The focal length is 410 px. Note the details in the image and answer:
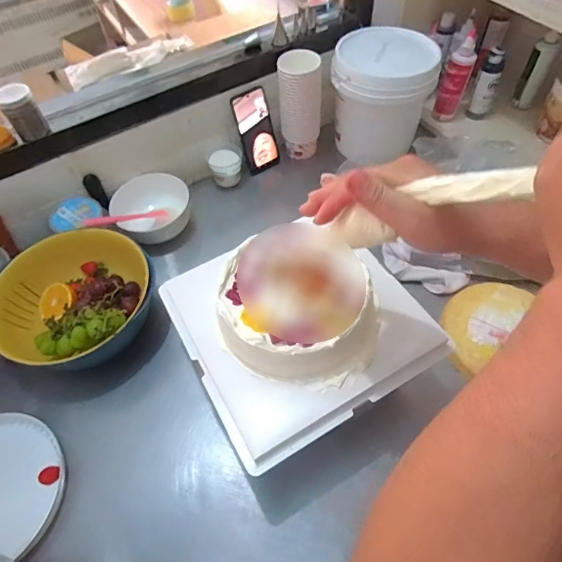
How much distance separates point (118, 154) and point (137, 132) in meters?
0.056

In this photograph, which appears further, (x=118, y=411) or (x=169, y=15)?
(x=169, y=15)

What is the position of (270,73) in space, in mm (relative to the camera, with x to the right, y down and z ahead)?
(-21, -408, 810)

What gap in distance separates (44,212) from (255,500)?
24.21 inches

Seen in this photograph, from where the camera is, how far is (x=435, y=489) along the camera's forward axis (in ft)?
0.622

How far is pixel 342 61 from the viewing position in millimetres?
793

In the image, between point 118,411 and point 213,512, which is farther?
point 118,411

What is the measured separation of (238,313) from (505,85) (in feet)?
2.931

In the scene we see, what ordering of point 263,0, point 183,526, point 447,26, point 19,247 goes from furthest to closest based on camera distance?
point 263,0, point 447,26, point 19,247, point 183,526

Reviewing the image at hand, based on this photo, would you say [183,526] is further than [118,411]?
No

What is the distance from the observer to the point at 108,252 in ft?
2.444

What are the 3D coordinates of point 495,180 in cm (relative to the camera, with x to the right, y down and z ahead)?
(13.4, -6.3, 25.7)

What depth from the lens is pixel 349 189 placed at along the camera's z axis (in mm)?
303

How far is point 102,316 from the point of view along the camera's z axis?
59.5cm

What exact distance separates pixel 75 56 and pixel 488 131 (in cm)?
225.6

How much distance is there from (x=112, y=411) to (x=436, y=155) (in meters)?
0.769

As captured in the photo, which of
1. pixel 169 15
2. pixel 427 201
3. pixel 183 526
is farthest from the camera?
pixel 169 15

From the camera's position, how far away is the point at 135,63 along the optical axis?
0.858 meters

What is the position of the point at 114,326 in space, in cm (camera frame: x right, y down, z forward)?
(-23.9, 6.6, 59.4)

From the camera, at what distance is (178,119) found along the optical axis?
0.805 metres

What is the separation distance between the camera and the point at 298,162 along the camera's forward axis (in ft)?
3.069

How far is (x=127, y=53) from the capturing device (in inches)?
33.95

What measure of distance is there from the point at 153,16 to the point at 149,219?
973 millimetres
